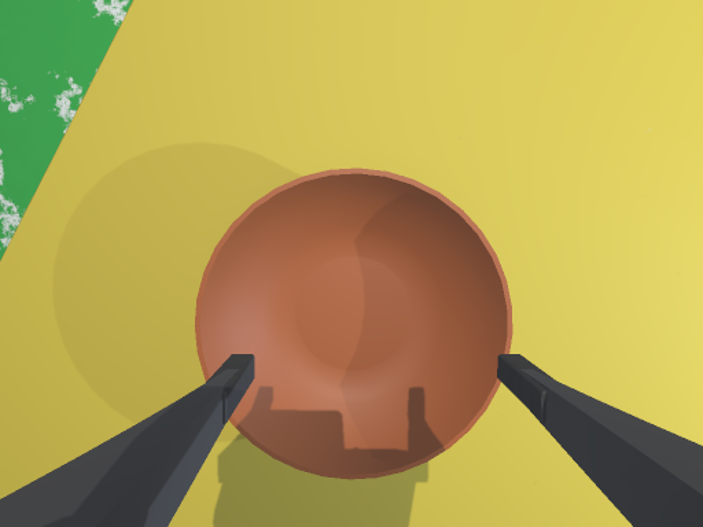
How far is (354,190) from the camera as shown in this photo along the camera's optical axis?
218 mm

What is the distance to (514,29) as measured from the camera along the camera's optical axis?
0.782ft

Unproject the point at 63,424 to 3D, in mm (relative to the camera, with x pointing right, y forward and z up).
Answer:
(-204, 263, -115)

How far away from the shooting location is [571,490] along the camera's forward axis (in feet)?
0.882

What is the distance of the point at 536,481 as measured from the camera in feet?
0.879

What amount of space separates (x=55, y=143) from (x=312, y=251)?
3.821ft

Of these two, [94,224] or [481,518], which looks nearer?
[94,224]

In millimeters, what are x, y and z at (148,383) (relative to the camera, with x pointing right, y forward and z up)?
(-142, 260, -84)

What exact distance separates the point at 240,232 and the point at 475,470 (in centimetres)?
23.3

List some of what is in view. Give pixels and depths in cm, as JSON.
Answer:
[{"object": "bowl", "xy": [356, 321], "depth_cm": 25.2}]

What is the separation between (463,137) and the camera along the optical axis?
0.245 m

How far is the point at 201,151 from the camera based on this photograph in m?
0.245

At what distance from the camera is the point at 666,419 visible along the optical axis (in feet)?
0.865

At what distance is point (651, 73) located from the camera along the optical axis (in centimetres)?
24.1

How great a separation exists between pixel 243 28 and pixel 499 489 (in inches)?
14.27

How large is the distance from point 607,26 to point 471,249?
0.173 meters

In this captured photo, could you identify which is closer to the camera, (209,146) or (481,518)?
(209,146)
